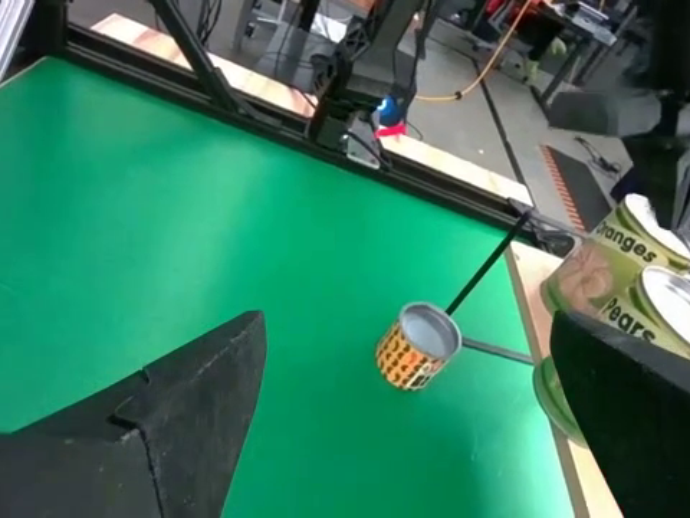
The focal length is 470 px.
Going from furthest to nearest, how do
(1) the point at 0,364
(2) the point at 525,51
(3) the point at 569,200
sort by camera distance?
(2) the point at 525,51, (3) the point at 569,200, (1) the point at 0,364

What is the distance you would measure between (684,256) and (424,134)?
2687mm

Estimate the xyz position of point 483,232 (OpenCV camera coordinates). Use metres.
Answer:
(0.216, -0.041, 0.713)

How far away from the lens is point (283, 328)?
1.463ft

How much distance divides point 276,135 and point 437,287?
30.7cm

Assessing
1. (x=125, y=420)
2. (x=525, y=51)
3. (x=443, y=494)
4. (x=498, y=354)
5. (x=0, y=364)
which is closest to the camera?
(x=125, y=420)

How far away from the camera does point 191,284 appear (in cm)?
44.5

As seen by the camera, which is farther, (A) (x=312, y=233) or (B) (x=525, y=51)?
(B) (x=525, y=51)

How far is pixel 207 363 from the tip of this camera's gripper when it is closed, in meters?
0.05

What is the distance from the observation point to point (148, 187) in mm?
513

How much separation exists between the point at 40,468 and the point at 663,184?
14.11 inches

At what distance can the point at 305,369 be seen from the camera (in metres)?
0.42

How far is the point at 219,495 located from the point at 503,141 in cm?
351.3

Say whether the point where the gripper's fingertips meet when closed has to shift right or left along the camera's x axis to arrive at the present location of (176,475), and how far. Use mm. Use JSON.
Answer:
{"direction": "left", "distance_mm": 42}

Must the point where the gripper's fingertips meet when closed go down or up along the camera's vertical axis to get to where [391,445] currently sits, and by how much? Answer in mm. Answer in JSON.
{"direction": "down", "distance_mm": 142}

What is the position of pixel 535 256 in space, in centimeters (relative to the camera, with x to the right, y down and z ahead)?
(17.5, -0.2, 41.9)

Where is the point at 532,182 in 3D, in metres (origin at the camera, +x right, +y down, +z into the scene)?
(1.216, -0.498, 2.945)

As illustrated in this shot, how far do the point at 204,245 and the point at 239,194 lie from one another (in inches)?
3.98

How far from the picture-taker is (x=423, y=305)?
0.45 meters

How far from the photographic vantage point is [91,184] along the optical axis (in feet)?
1.59

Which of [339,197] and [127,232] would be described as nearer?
[127,232]

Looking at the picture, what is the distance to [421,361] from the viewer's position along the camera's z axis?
41.6cm

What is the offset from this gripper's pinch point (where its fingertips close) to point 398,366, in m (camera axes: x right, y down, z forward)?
(0.033, 0.081, 0.323)

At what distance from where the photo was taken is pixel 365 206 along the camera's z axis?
64.5cm

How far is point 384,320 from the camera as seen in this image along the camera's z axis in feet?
1.65

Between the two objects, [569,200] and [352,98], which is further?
[569,200]

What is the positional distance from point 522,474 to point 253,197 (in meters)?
0.41
